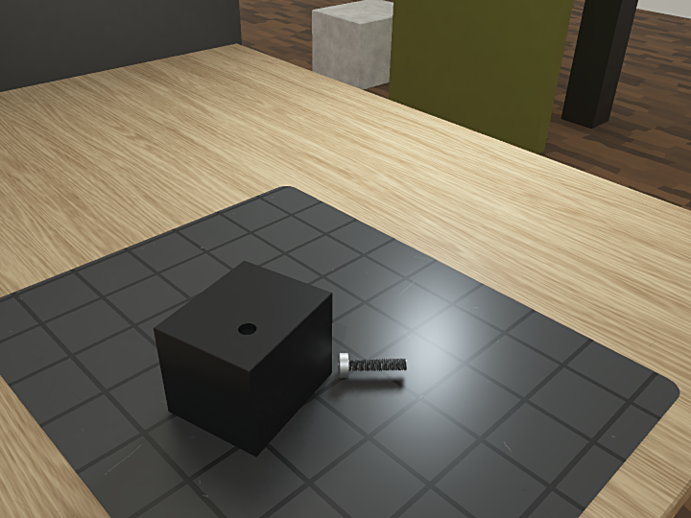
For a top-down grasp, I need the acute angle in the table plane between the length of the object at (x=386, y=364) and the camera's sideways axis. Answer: Around 3°
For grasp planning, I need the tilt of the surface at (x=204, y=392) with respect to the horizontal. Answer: Around 90°
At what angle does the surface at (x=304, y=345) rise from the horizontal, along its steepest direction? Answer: Around 90°
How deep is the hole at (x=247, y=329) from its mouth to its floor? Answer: Around 0.005 meters
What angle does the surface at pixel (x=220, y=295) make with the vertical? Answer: Around 90°
